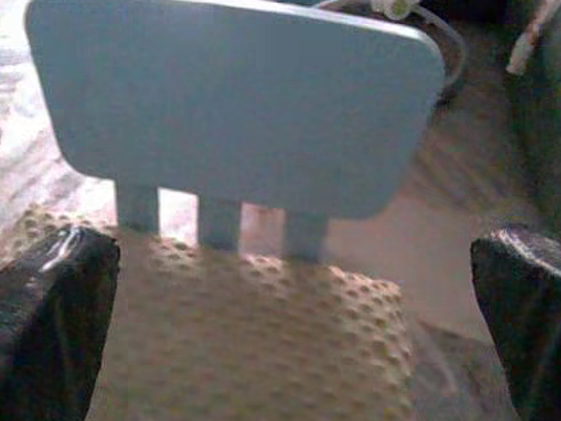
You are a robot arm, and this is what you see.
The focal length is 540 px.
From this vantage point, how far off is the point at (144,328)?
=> around 474 mm
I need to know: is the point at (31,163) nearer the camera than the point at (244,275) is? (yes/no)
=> no
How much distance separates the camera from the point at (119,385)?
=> around 442 mm
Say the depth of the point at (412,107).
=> around 456 mm
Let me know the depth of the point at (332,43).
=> around 439 mm
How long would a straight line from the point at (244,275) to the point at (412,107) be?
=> around 218 mm
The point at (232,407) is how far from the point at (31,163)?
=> around 974 mm
